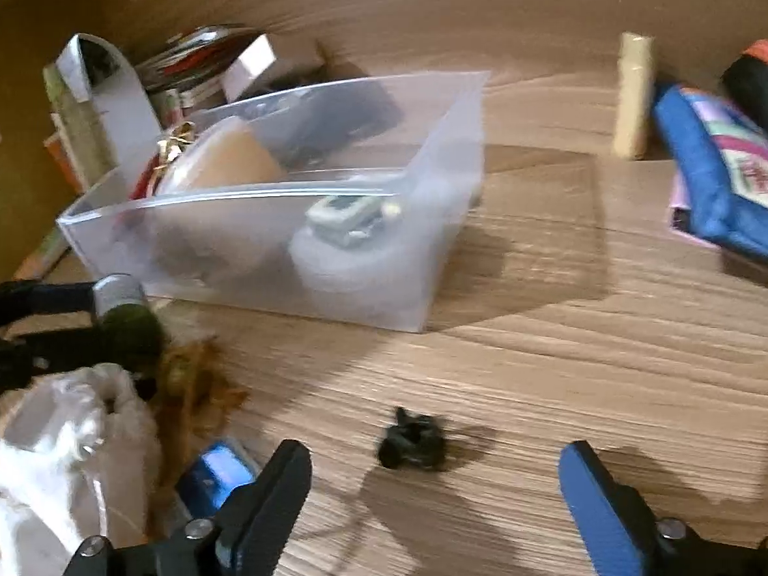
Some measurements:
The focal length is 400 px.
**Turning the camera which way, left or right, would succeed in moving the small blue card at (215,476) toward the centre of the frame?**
left

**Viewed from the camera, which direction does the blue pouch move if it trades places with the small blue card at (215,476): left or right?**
left

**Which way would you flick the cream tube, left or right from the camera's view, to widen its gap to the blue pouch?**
left

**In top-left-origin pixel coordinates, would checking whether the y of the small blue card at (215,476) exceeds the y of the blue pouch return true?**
yes

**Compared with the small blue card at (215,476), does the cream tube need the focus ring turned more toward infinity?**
yes

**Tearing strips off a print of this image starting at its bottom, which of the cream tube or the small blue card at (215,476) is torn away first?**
the small blue card

